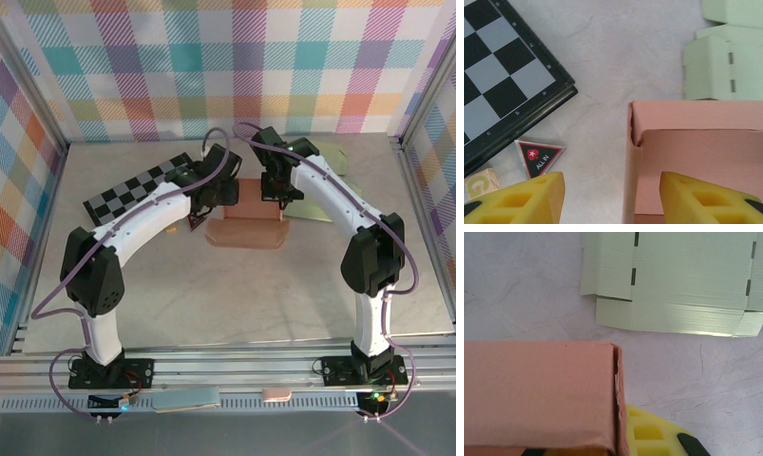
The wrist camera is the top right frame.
Q1. How far is the wooden letter block located at 480,182 from the end effector fingertips (mm)?
A1. 216 millimeters

